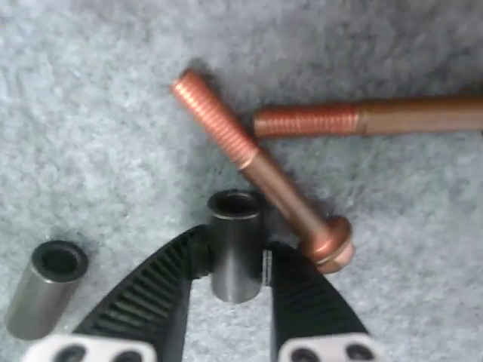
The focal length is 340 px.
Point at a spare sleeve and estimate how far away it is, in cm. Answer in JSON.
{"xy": [47, 286], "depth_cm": 10.7}
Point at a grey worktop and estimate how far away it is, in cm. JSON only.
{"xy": [90, 113], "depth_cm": 9.9}
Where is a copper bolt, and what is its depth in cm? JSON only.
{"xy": [261, 170], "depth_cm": 9.8}
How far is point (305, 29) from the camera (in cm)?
9.0
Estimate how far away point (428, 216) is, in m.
0.116
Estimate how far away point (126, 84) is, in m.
0.096
